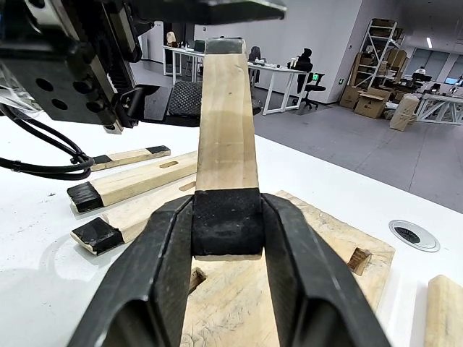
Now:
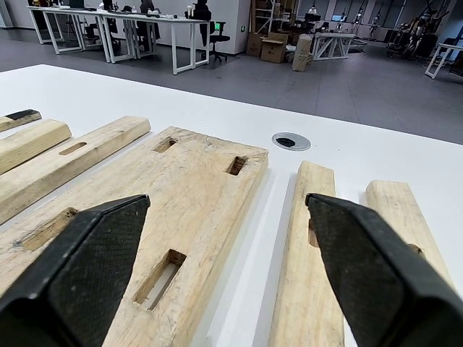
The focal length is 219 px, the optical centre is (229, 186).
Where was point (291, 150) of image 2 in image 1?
[415, 247]
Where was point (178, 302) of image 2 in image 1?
out of view
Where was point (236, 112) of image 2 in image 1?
[344, 181]
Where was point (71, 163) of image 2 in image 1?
hidden
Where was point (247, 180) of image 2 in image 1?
[375, 288]
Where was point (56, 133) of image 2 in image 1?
[183, 174]
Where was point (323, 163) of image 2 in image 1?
[458, 278]
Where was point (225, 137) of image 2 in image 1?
[332, 210]
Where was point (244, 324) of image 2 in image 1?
out of view
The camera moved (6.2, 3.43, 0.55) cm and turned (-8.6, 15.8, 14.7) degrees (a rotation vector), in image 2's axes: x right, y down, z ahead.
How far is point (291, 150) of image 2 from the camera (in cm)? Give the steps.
In image 1: (415, 247)
Lens distortion: small
Corrected for the turn = (415, 247) rotated by (8.6, -15.8, -14.7) degrees = (331, 173)
Parallax in x = 331 - 291 = 40 px
Pixels from centre = 331 - 229 = 102 px
Depth = (focal length * move right - pixels from centre * move ahead) / parallax = (219 * 6.2 - 102 * 0.55) / 40 = (1357.8 - 56.1) / 40 = 1301.7 / 40 = 32.5 cm
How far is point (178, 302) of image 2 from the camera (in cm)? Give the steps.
In image 1: out of view, so can't triangulate
Depth by eye ≈ 12.0 cm
